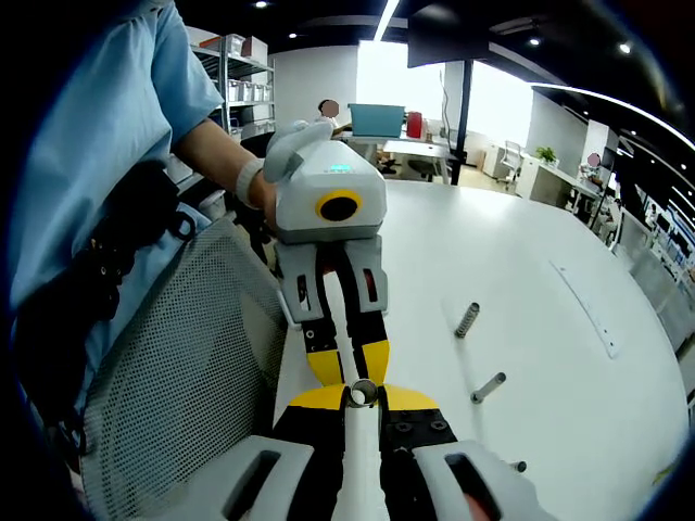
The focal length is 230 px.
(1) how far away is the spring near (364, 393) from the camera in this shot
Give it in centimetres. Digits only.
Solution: 11.2
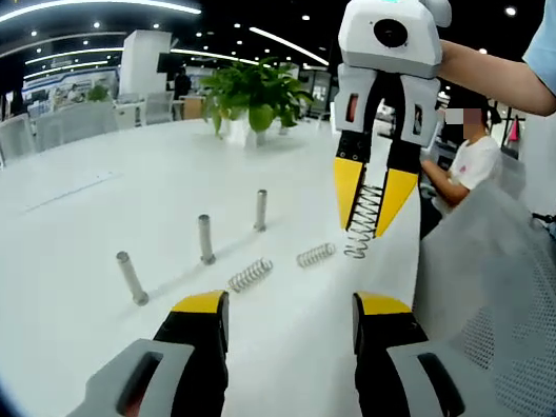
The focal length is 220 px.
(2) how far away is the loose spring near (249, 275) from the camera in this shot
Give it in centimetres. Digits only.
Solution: 23.0
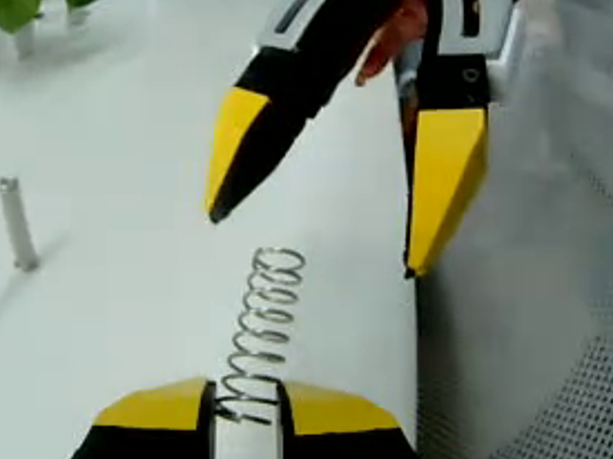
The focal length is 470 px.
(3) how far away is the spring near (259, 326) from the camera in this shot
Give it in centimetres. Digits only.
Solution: 24.0
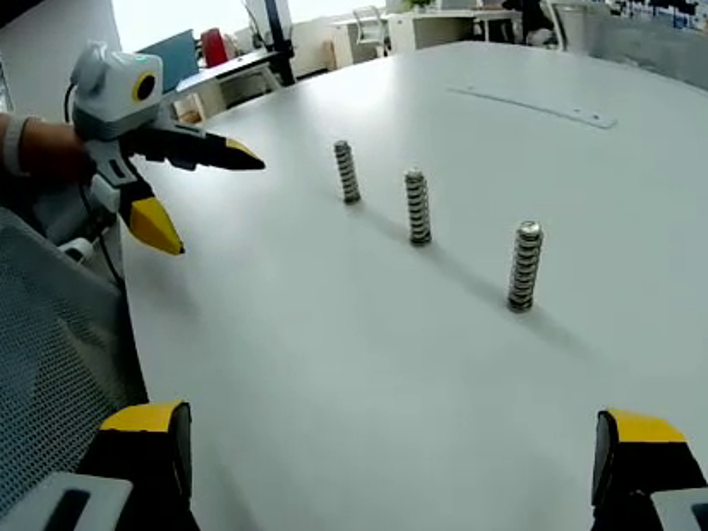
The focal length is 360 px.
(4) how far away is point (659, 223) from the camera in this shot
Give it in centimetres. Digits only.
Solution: 22.7
